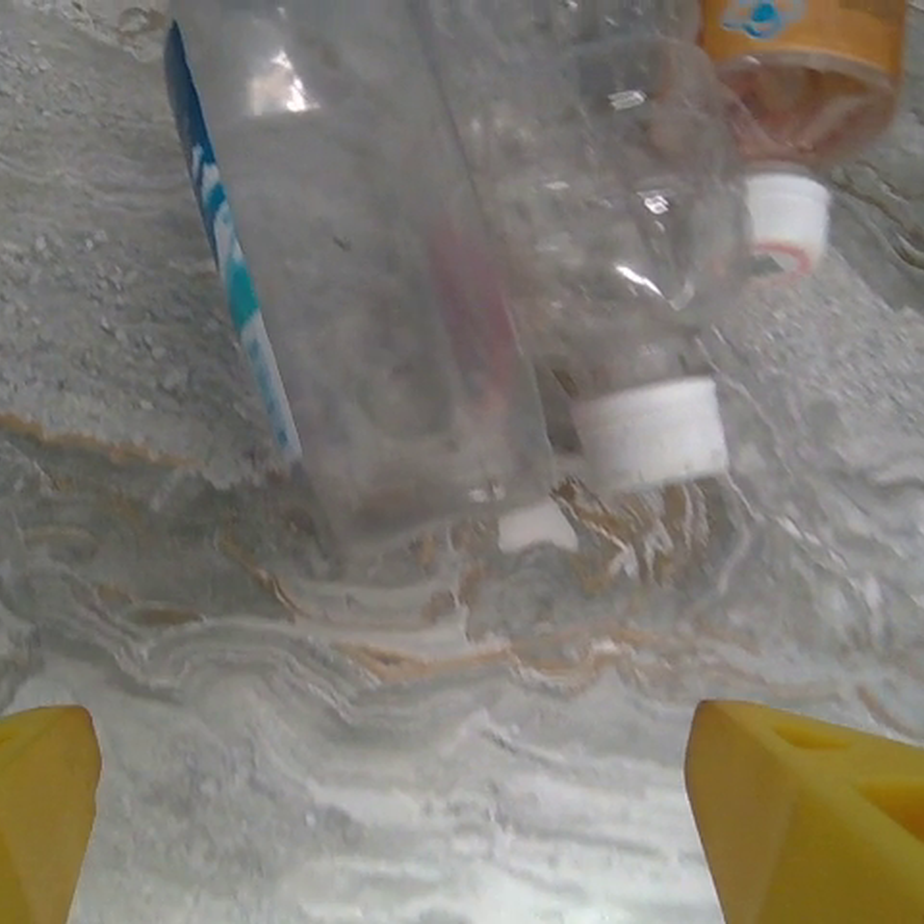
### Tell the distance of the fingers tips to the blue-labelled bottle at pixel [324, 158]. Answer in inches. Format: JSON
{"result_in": 4.3}

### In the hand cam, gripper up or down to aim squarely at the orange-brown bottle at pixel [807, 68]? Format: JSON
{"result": "up"}

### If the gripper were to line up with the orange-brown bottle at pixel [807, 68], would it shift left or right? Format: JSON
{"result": "right"}

